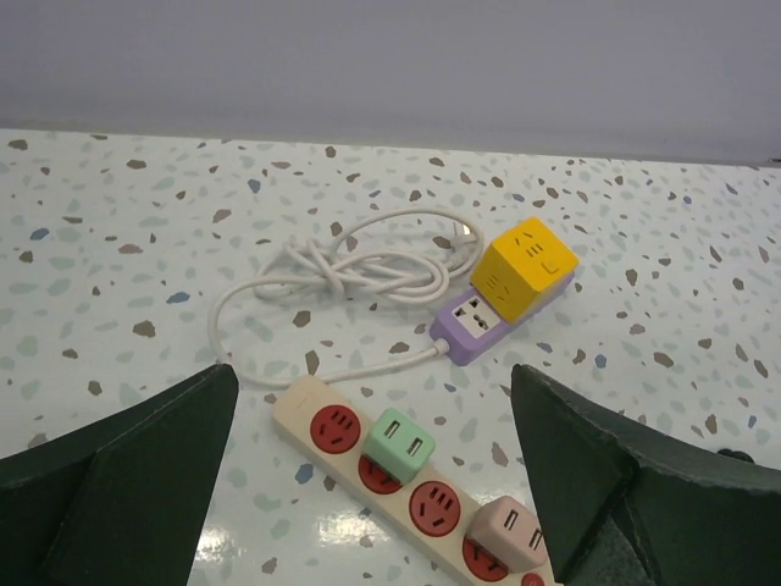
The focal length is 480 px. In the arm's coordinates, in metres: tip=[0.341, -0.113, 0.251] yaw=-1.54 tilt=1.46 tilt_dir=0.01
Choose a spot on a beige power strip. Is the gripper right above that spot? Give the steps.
Beige power strip: at (299, 403)
Spot straight below the gripper: (333, 522)
Error right in the picture ≈ -0.032 m
Error up in the picture ≈ 0.076 m
Picture right, in the arm's axes = (cos(yaw), sin(yaw)) = (cos(-1.54), sin(-1.54)) = (0.031, -1.000)
Picture up, in the arm's axes = (-sin(yaw), cos(yaw)) = (1.000, 0.031)
Move = error right × picture right + error up × picture up = -0.032 × (0.031, -1.000) + 0.076 × (1.000, 0.031) = (0.075, 0.034) m
Target = tip + move = (0.341, -0.113) + (0.075, 0.034) = (0.416, -0.079) m
Distance to move = √(0.075² + 0.034²) = 0.082 m
Lined up (within 0.02 m)? 0.082 ≥ 0.02, so no
